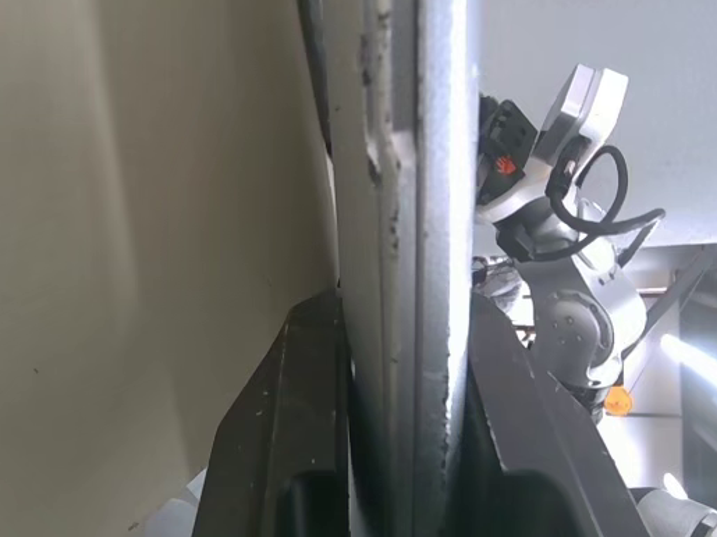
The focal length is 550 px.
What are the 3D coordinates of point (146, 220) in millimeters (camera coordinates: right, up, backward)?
(-40, 9, -103)

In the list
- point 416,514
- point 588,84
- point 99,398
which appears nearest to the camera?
point 416,514

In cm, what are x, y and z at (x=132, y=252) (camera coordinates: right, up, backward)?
(-4.1, 0.3, -9.9)

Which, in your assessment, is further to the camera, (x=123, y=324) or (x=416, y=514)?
(x=123, y=324)

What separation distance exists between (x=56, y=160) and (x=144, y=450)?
0.053 meters

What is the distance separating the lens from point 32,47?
0.277ft

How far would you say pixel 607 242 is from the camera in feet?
1.137

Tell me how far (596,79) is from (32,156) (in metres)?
0.280

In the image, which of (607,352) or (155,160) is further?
(607,352)

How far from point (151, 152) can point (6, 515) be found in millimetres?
66

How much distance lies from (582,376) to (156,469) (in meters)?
0.332

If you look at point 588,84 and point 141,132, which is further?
point 588,84

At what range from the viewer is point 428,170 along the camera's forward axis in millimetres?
55

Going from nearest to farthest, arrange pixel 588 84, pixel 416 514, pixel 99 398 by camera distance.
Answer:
pixel 416 514, pixel 99 398, pixel 588 84

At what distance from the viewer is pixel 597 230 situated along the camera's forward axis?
0.331 m

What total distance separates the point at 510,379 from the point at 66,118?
0.081m

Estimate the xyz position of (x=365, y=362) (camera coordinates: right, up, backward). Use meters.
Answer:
(0.001, -0.011, -0.065)

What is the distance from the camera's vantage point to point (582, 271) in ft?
1.146

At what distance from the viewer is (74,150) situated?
0.090 metres

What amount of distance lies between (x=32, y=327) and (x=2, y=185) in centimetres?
2.2

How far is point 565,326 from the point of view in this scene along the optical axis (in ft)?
1.215

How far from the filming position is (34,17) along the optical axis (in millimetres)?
85

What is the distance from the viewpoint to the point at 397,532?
0.217 ft
